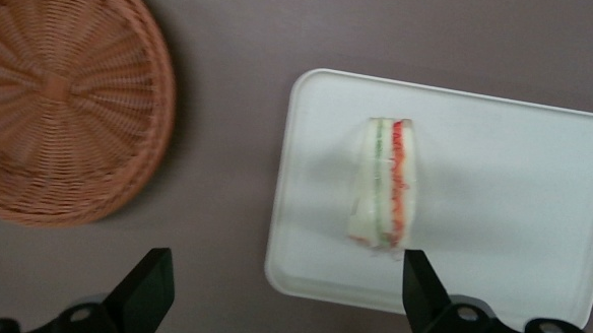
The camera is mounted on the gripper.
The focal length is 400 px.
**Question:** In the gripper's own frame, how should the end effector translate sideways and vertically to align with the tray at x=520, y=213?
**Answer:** 24.2 centimetres right, then 9.2 centimetres down

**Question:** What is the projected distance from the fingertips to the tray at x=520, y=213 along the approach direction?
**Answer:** 27.1 centimetres

